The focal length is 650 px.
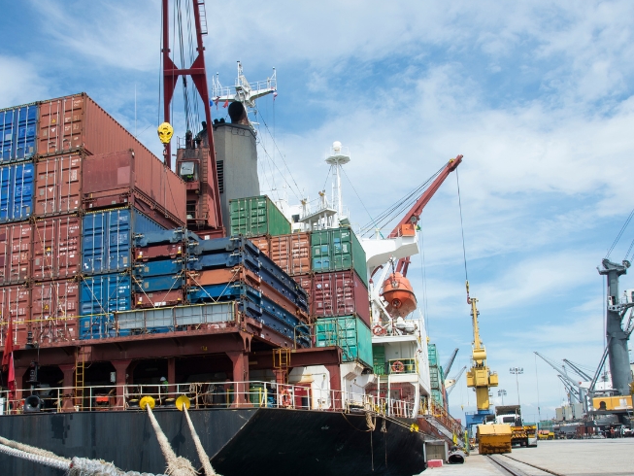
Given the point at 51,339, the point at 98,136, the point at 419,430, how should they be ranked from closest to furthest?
the point at 51,339 → the point at 98,136 → the point at 419,430

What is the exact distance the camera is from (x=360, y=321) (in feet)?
95.1

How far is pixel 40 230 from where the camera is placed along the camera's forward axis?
21.0 metres

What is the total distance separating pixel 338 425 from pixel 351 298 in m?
10.4

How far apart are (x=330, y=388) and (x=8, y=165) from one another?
1350cm

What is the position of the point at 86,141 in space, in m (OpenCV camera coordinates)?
(-7.84, -3.29, 21.99)

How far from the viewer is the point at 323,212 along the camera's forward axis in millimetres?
45301

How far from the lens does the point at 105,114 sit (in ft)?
78.8

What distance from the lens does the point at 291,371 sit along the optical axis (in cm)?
2266

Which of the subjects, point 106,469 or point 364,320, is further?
point 364,320

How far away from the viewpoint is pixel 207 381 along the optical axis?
20.0m

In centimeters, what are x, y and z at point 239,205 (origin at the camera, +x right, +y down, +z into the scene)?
(-400, -166, 3337)

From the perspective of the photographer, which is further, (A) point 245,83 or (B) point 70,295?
(A) point 245,83

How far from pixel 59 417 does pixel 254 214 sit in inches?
741

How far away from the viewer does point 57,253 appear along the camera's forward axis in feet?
67.1

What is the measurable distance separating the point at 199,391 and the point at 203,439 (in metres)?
4.81

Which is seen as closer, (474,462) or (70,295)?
(70,295)

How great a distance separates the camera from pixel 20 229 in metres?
21.1

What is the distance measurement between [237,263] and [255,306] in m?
1.41

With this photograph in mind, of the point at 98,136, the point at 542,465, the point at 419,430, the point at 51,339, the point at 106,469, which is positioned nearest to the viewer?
the point at 106,469

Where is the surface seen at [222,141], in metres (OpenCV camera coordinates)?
(-6.21, -6.34, 42.84)

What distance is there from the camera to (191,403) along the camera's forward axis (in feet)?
58.1

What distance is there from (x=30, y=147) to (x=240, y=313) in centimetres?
1086
